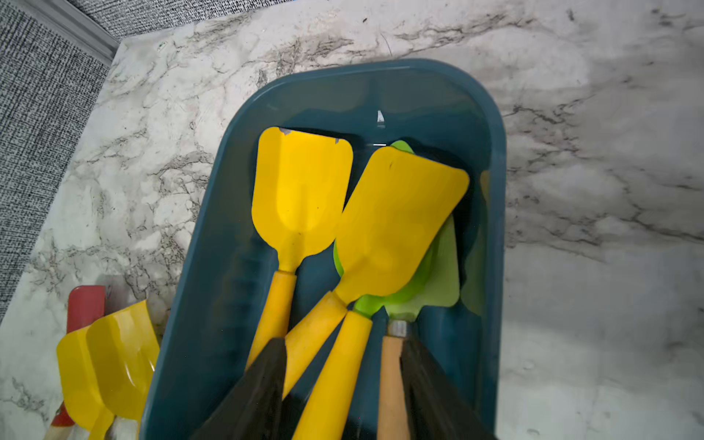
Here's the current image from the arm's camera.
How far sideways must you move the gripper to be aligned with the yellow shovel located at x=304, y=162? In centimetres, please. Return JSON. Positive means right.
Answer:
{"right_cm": -2.9}
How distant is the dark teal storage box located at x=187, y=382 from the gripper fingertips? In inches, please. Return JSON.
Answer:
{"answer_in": 4.3}
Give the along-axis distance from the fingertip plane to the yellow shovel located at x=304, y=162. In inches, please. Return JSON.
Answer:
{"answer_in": 4.4}
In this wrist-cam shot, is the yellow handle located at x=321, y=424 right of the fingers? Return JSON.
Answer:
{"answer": false}
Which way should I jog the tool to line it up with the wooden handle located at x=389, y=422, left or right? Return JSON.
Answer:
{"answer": "right"}
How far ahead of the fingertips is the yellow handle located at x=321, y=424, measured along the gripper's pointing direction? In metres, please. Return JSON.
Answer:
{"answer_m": 0.009}
